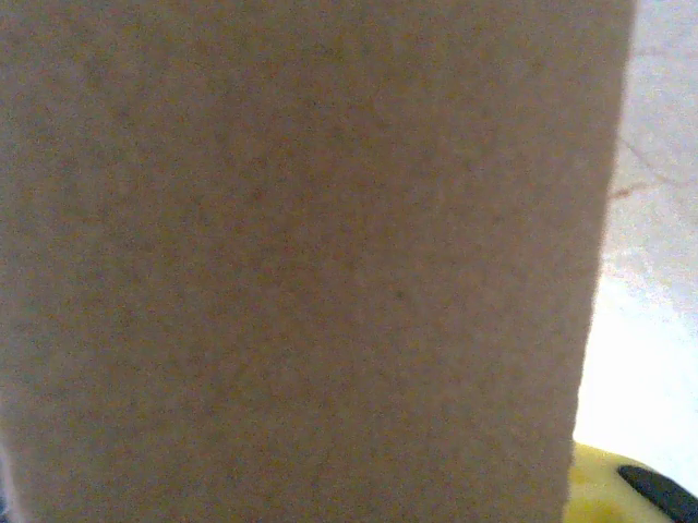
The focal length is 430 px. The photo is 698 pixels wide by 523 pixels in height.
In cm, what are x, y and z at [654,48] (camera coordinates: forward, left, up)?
(8.0, -5.8, 4.0)

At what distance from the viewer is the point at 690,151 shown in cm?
8.3

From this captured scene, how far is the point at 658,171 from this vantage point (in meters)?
0.091

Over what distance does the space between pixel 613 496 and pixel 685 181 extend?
0.217 feet

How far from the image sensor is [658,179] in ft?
0.301

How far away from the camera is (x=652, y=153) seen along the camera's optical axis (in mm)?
90

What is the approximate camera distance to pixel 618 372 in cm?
13.3

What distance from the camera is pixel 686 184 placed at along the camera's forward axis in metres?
0.087

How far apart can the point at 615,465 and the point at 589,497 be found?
0.012 metres

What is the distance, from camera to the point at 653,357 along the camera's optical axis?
11.8cm

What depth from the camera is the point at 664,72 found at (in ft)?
0.264

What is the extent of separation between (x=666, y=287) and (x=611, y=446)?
0.084 meters

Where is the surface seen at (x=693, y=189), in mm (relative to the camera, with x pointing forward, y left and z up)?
(86, -71, 15)

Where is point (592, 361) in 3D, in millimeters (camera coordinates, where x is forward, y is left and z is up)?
(141, -83, -33)

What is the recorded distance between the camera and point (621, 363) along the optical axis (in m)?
0.130
